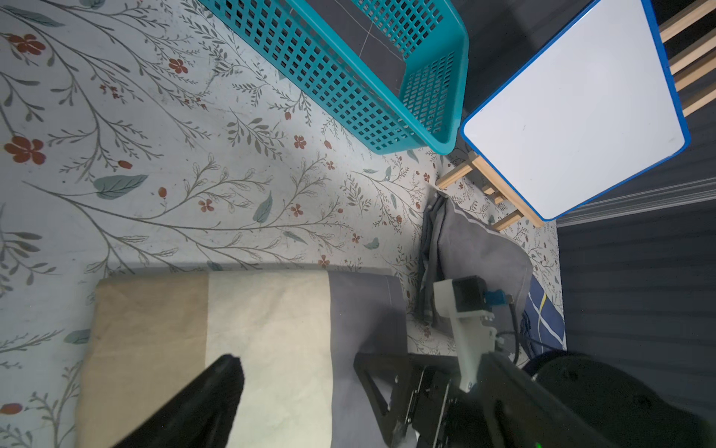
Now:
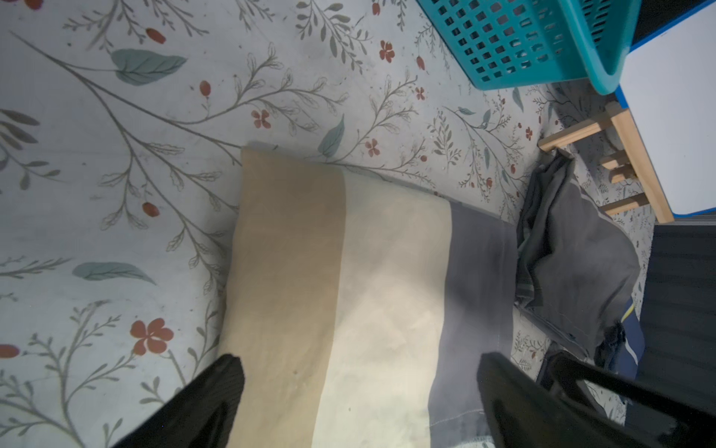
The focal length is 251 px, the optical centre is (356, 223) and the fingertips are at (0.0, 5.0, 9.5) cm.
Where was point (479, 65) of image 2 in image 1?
[370, 140]
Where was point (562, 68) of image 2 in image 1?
[416, 141]
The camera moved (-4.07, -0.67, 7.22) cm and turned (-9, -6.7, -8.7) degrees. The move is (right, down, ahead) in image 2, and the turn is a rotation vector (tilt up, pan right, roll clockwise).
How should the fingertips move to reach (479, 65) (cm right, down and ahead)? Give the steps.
Match in image 1: (370, 140)
Lens distortion: small
Without the rotation = (370, 140) rotated by (9, 6.7, 8.7) degrees = (418, 97)
Shift in x = 418 - 479 = -61 px
Pixels from centre = 418 - 356 = 62 px
Depth = (focal length * move right - pixels from centre * move ahead) / shift = (251 * (-4.07) - 62 * 7.22) / (-61) = (-1021.57 - 447.64) / (-61) = -1469.21 / (-61) = 24.1 cm
Right of the camera ~ 11.8 cm
Down from the camera ~ -14.1 cm
From the fingertips = (right, down, depth) - fingertips = (11.8, -14.1, 24.1) - (0.0, 5.0, 9.5) = (11.8, -19.1, 14.6) cm
Between the fingers? no
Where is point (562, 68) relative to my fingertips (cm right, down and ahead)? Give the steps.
Match in image 1: (416, 141)
Lens distortion: small
Without the rotation = (416, 141) rotated by (9, 6.7, 8.7) degrees = (470, 104)
Shift in x = 470 - 562 = -92 px
Pixels from centre = 470 - 356 = 114 px
Depth = (focal length * move right - pixels from centre * move ahead) / shift = (251 * (-4.07) - 114 * 7.22) / (-92) = (-1021.57 - 823.08) / (-92) = -1844.65 / (-92) = 20.1 cm
Right of the camera ~ 16.5 cm
Down from the camera ~ -11.6 cm
From the fingertips = (right, down, depth) - fingertips = (16.5, -11.6, 20.1) - (0.0, 5.0, 9.5) = (16.5, -16.6, 10.6) cm
Between the fingers? no
